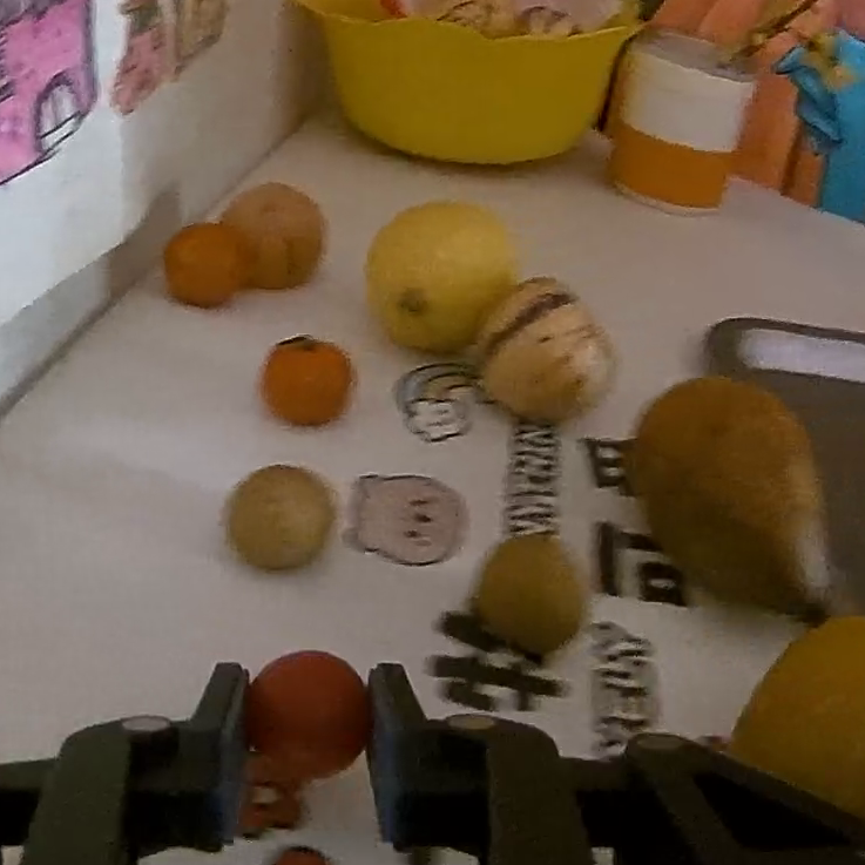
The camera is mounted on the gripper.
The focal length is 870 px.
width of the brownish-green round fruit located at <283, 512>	2.8 cm
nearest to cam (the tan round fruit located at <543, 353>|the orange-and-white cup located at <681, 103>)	The tan round fruit
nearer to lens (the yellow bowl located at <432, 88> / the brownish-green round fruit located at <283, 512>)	The brownish-green round fruit
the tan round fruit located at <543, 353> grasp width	4.4 cm
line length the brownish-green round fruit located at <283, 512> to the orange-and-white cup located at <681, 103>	39.6 cm
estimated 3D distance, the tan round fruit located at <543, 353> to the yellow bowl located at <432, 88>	25.0 cm
